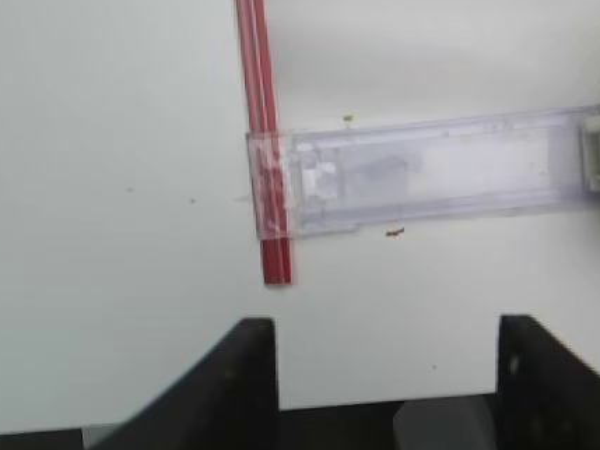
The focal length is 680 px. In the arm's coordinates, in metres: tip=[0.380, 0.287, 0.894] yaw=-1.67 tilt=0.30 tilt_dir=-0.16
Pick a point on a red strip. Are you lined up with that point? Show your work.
Red strip: pixel (256, 64)
Going straight down, the gripper lands at: (375, 256)
Gap right in the picture: about -0.043 m
Gap up in the picture: about 0.071 m
Picture right, in the arm's axes = (cos(yaw), sin(yaw)) = (cos(-1.67), sin(-1.67)) = (-0.099, -0.995)
Picture up, in the arm's axes = (-sin(yaw), cos(yaw)) = (0.995, -0.099)
Move = gap right * picture right + gap up * picture up = -0.043 * (-0.099, -0.995) + 0.071 * (0.995, -0.099) = (0.075, 0.036) m
Target = tip + move = (0.380, 0.287) + (0.075, 0.036) = (0.455, 0.323) m
Distance to move = sqrt(0.075^2 + 0.036^2) = 0.083 m
Lined up (within 0.02 m)? 0.083 >= 0.02, so no
